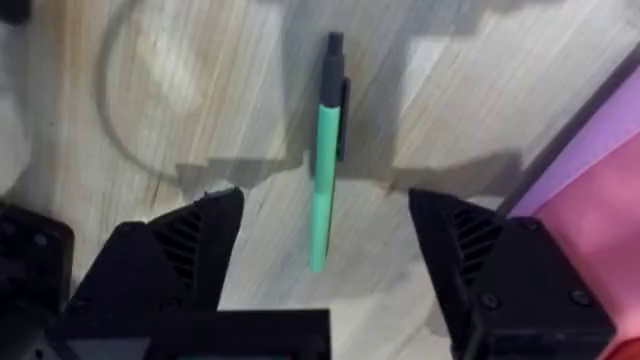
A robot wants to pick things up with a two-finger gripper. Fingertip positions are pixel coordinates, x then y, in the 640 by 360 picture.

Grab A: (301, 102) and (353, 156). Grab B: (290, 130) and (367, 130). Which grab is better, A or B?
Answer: B

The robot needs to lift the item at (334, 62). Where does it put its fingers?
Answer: [[288, 170], [360, 183]]

